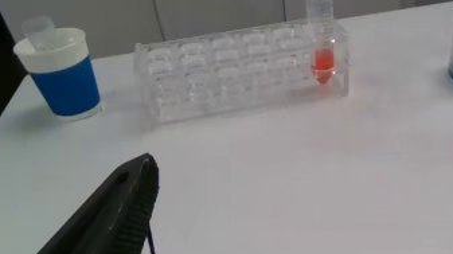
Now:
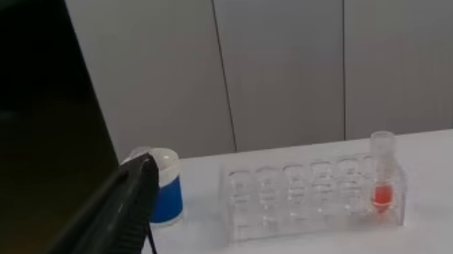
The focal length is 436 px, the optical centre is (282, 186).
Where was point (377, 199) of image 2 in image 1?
[317, 66]
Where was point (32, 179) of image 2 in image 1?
out of view
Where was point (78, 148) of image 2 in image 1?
[1, 97]
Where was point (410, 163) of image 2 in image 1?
[354, 40]
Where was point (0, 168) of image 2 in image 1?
out of view
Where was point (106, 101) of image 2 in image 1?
[16, 22]
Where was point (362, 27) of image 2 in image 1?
out of view
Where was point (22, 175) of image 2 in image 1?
out of view
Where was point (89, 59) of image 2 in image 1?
out of view
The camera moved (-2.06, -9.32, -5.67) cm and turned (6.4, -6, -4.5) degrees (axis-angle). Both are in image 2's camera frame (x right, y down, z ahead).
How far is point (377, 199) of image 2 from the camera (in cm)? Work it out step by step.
Same point in image 1: (317, 66)
Lens distortion: small
Without the rotation = (317, 66) rotated by (-6.4, 6, 4.5) degrees = (370, 120)
Shift in y = 120 - 199 = -79 px
Pixels from centre = 120 - 186 = -66 px
Depth = (focal length * move down - pixels from centre * move ahead) / shift = (436 * (-9.32) - (-66) * (-5.67)) / (-79) = (-4063.52 - 374.22) / (-79) = -4437.74 / (-79) = 56.2 cm
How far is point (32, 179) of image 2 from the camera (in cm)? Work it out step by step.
Same point in image 1: out of view, so can't triangulate
Estimated depth: about 230.9 cm
